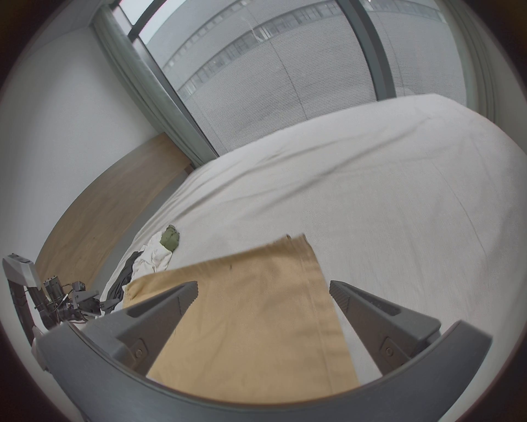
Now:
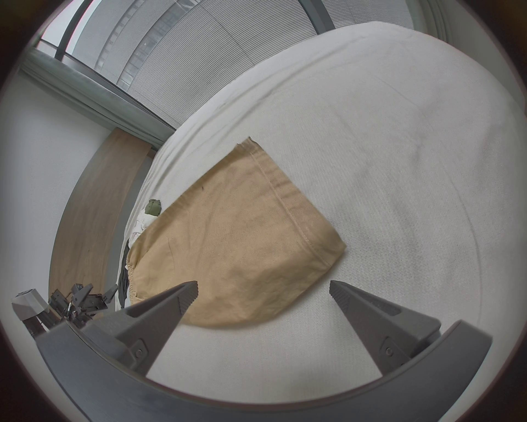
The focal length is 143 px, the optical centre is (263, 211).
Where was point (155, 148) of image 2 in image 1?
[193, 166]
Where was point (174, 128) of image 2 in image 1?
[217, 154]
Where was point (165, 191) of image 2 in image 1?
[187, 227]
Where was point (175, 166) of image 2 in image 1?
[206, 205]
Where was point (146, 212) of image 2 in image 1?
[162, 242]
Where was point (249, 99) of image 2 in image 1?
[306, 166]
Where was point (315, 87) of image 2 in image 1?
[389, 187]
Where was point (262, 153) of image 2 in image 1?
[315, 266]
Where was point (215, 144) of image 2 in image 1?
[257, 209]
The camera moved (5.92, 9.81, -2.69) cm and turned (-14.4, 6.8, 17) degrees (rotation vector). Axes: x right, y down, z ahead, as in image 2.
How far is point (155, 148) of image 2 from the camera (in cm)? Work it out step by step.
Match in image 1: (193, 166)
Lens distortion: too large to triangulate
Depth ≈ 106.0 cm
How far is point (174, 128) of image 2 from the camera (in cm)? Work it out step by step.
Match in image 1: (217, 154)
Lens distortion: too large to triangulate
Depth ≈ 101.5 cm
